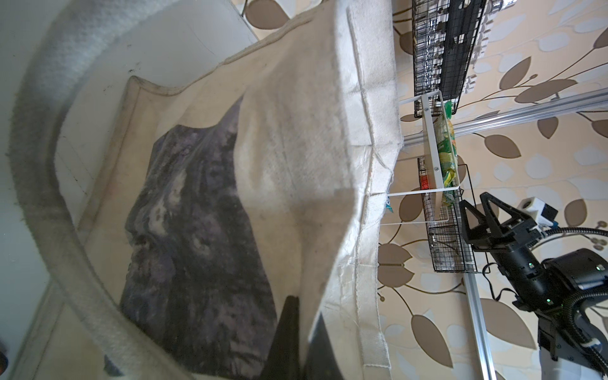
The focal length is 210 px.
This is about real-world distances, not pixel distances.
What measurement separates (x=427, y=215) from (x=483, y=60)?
0.433 m

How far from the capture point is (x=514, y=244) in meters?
0.401

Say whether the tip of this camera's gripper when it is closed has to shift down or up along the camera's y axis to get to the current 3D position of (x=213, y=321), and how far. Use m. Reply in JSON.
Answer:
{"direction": "down", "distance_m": 0.032}

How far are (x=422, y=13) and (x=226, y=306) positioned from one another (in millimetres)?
450

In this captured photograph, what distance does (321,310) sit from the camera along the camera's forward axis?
0.264 feet

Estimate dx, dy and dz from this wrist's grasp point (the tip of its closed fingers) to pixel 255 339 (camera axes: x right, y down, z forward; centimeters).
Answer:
(-2.8, 3.2, 3.1)

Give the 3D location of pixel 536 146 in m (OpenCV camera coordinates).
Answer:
(0.786, -0.139, 0.713)

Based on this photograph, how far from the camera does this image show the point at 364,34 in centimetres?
13.1

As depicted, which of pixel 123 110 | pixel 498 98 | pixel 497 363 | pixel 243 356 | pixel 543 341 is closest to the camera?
pixel 243 356

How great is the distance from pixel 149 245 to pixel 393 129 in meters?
0.251

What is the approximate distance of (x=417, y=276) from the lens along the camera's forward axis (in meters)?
0.770

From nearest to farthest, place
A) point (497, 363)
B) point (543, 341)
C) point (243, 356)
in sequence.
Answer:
point (243, 356)
point (543, 341)
point (497, 363)

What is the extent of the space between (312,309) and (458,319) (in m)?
0.853

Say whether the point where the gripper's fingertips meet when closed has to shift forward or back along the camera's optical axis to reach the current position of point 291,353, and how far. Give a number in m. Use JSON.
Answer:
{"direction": "back", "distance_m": 0.029}

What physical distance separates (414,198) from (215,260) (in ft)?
2.805

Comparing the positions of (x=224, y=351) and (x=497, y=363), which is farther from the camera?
(x=497, y=363)

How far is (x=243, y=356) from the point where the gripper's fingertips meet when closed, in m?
0.065

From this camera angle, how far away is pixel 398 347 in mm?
739

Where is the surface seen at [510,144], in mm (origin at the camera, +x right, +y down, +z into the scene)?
(735, -152, 749)

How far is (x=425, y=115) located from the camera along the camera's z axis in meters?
0.443

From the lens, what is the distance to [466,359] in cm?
64.4

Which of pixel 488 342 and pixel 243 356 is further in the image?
pixel 488 342

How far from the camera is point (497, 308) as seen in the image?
0.645 m

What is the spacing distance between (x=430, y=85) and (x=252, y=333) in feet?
1.718

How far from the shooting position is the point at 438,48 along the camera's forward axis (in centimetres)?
37.8

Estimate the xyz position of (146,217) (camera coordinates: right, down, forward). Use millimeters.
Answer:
(-128, 21, 172)
